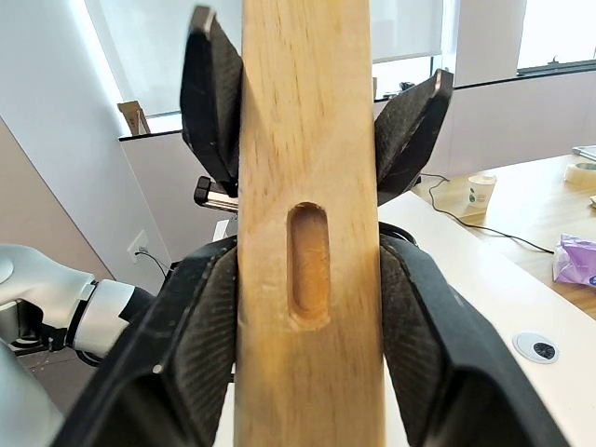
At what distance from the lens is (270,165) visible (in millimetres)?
85

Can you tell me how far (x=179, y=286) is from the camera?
0.063 meters

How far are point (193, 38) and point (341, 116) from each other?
44mm

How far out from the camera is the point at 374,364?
0.258 ft

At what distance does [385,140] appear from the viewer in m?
0.090

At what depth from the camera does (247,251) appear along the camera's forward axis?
3.19 inches

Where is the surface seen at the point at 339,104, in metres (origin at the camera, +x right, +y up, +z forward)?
(0.010, 0.039, 0.089)

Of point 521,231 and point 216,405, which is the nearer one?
point 216,405

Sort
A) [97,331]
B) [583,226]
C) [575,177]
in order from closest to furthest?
[97,331] → [583,226] → [575,177]

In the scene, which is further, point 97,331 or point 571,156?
point 571,156

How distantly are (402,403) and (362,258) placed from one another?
3.7 cm

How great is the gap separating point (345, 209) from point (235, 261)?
36mm

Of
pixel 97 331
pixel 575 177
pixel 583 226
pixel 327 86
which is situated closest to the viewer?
pixel 327 86

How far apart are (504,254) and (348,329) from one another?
74.7 cm

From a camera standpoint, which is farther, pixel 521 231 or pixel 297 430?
pixel 521 231

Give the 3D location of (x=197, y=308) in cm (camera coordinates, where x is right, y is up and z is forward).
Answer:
(-2.3, -1.6, 5.9)

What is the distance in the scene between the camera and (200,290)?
6.2 cm

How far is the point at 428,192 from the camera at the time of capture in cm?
99.8

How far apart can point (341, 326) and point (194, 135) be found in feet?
0.233

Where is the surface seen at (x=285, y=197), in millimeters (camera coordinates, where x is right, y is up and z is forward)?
(-6, 10, 84)

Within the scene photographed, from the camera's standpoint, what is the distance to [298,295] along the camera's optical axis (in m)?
0.084

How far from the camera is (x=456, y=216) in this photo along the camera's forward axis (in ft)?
2.760

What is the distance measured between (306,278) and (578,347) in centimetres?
57.0
